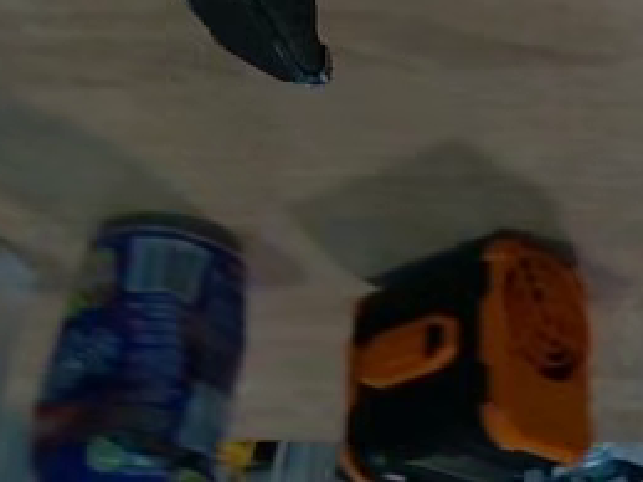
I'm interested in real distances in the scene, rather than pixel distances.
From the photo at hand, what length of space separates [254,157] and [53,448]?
0.129 m

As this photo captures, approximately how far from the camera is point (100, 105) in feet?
1.160

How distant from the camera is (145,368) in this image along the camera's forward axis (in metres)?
0.391

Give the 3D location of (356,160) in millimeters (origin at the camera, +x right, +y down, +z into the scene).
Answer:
(13, -30, 364)

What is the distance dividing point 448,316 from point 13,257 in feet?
0.696

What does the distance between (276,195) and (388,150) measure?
5.7cm

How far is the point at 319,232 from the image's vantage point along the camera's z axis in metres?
0.418

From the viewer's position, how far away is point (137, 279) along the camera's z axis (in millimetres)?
410

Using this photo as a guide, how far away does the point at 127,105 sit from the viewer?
1.153 ft

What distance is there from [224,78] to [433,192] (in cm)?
9.6

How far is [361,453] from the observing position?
404mm

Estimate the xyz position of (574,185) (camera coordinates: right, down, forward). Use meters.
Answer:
(0.094, -0.020, 0.356)

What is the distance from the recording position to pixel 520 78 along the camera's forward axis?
30.7 centimetres

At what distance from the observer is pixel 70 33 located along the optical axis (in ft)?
1.045

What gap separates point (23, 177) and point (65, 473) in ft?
0.378

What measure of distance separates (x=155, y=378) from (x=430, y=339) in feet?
0.347

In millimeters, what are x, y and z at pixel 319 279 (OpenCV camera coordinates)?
(0, 18, 459)

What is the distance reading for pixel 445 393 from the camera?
14.52 inches
